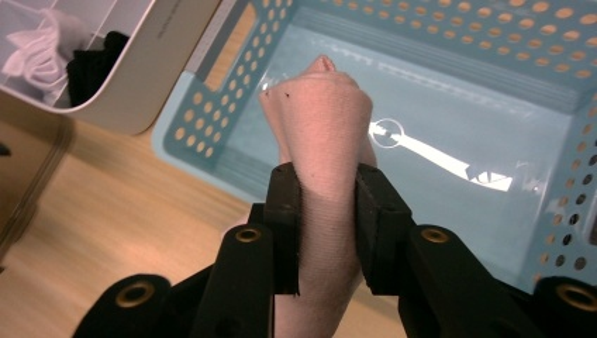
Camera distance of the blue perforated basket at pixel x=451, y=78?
~0.274 m
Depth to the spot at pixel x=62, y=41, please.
~0.263 m
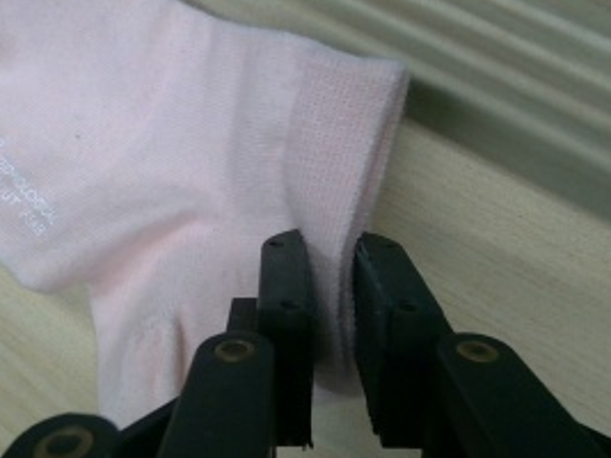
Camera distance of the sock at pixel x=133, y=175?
~0.115 m
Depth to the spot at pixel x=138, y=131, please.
~0.116 m
